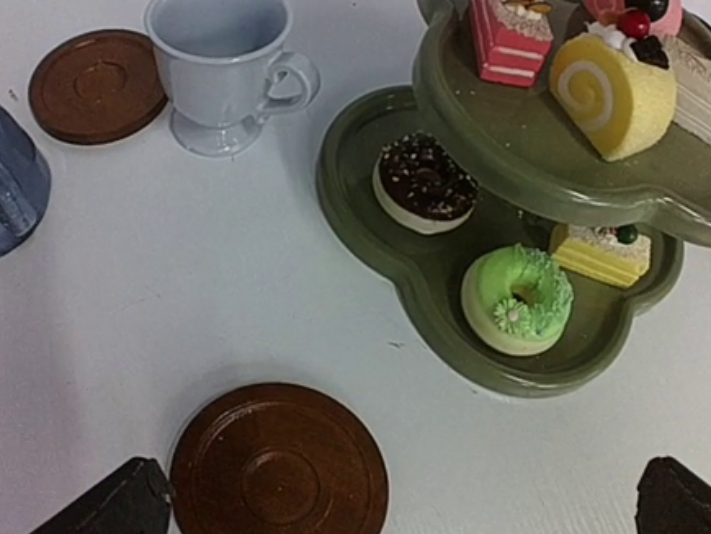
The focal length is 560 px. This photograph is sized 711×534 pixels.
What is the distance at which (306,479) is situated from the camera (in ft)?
0.882

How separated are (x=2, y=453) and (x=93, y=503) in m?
0.229

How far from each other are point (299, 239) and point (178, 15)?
0.518ft

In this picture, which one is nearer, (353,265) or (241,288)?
(241,288)

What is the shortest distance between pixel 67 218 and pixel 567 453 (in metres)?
0.335

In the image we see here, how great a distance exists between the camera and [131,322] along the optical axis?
29.6 cm

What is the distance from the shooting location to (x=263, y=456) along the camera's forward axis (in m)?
0.270

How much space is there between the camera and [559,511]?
0.286 meters

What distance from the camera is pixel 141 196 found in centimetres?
33.3

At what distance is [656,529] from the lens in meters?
0.084

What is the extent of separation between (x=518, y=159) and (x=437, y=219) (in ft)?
0.406

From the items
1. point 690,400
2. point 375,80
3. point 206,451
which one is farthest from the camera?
point 375,80

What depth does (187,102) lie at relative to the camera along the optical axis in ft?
1.012

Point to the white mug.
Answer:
(226,56)

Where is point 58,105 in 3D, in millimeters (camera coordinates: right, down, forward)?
(-213, -108, 344)

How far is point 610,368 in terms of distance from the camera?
33.6cm

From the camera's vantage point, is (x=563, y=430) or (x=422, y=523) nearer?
(x=422, y=523)

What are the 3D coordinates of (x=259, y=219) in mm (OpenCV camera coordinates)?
(-60, -29, 342)
